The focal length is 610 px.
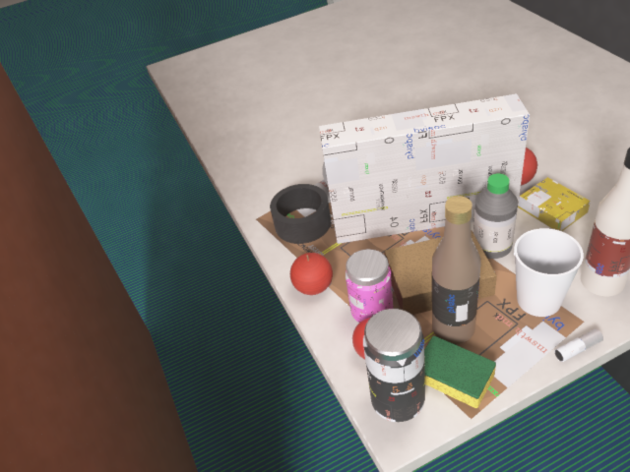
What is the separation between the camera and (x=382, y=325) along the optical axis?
0.681 meters

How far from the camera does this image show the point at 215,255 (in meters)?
2.349

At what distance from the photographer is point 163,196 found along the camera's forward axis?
2.652 meters

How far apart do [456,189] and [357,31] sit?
2.396 ft

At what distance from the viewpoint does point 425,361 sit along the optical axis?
2.561 ft

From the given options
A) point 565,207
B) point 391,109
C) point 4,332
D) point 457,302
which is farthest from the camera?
point 391,109

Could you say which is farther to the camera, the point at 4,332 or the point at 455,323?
the point at 455,323

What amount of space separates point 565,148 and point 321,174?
44.5 centimetres

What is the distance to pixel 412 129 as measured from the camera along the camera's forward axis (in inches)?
33.83

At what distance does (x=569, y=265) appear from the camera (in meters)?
0.816

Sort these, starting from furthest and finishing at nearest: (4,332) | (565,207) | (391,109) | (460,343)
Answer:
(391,109), (565,207), (460,343), (4,332)

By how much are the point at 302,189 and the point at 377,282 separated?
29.1 cm

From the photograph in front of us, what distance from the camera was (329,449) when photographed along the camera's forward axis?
1.725 m

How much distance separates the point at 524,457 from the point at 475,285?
3.581 feet

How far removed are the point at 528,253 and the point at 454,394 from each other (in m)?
0.227

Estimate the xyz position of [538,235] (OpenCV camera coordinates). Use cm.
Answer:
(30.7, -0.1, 82.3)

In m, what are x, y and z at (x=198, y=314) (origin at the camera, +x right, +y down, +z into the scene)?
(-0.412, 0.277, 2.150)

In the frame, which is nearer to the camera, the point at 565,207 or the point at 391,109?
the point at 565,207

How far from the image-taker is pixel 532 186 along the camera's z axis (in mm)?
1028

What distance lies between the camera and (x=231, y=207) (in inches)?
43.10

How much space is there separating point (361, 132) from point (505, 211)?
23.5cm

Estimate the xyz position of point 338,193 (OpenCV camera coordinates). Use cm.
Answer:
(3.5, -6.5, 91.8)
